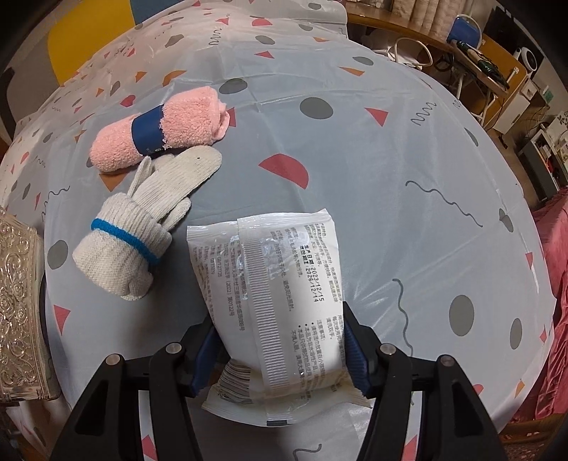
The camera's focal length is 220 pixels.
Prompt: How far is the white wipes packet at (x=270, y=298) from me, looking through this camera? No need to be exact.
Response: 10 centimetres.

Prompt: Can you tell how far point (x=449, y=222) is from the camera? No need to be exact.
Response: 14 centimetres.

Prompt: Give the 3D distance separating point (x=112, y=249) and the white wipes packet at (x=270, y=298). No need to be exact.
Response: 9 centimetres.

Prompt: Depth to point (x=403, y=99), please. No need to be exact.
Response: 18 centimetres.

